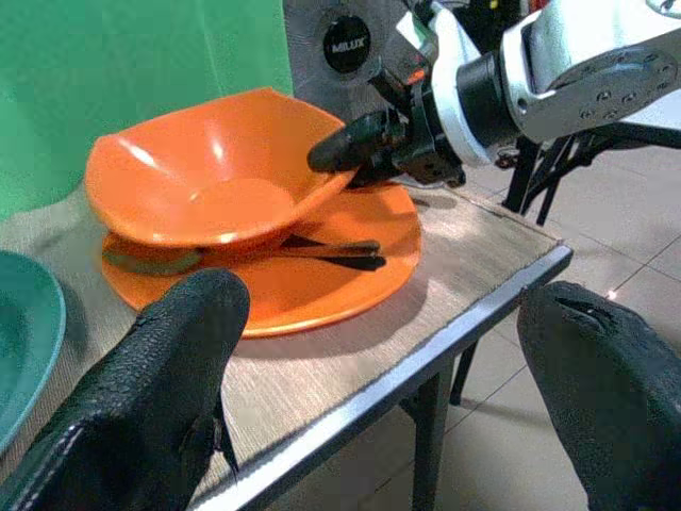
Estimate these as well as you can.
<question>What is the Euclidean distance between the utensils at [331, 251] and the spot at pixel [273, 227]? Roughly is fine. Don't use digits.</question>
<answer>Five centimetres.</answer>
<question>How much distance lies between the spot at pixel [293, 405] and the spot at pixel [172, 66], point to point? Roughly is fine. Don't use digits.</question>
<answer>Thirty-three centimetres.</answer>
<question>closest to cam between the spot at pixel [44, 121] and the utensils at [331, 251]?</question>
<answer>The utensils at [331, 251].</answer>
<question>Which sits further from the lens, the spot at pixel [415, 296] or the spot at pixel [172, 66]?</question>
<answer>The spot at pixel [172, 66].</answer>
